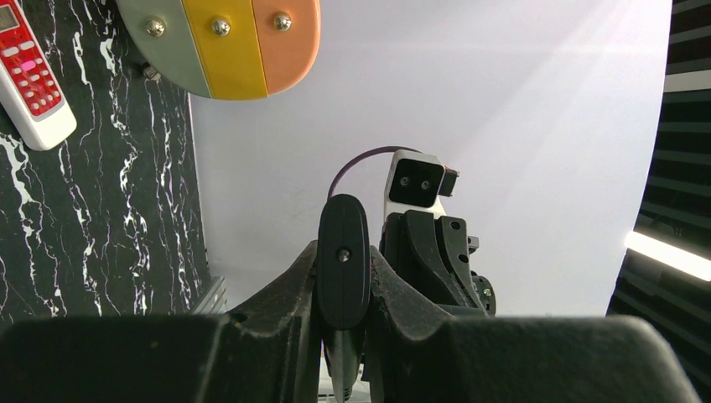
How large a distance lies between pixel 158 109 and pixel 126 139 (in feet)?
0.345

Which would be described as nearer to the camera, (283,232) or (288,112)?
(288,112)

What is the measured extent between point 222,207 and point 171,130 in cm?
23.2

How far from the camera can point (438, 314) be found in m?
0.076

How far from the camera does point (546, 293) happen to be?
2.804 feet

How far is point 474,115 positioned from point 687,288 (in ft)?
6.435

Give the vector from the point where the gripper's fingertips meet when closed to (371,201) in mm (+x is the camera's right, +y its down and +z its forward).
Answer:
(51, -24, 649)

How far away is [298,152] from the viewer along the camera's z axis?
76.9cm

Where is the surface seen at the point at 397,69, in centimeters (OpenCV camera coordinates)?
(9.7, -27.4, 73.1)

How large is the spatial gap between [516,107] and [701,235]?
171.9 cm

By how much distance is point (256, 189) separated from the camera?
787mm

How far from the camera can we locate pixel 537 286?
2.785 ft

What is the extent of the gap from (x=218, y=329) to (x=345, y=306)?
0.061 m

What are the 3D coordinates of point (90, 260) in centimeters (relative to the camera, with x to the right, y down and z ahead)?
(-28.3, 6.1, 39.3)

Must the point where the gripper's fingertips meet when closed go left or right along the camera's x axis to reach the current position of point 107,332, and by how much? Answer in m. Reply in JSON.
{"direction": "left", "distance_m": 0.020}

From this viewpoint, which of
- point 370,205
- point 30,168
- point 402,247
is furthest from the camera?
point 370,205

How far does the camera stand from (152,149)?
1.754ft

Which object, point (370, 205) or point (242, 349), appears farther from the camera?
point (370, 205)

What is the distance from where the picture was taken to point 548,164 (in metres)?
0.772

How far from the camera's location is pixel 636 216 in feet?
2.622

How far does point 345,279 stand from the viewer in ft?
0.313

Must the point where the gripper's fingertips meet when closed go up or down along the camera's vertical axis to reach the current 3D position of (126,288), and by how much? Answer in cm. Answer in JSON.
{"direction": "down", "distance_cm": 8.9}

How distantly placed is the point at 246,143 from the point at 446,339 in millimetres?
777

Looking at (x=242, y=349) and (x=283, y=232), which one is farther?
(x=283, y=232)

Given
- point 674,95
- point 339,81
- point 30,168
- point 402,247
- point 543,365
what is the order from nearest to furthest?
point 543,365 < point 402,247 < point 30,168 < point 339,81 < point 674,95

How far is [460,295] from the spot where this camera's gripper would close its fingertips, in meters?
0.106

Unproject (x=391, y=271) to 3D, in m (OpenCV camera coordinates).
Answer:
(0.013, 0.020, 0.109)
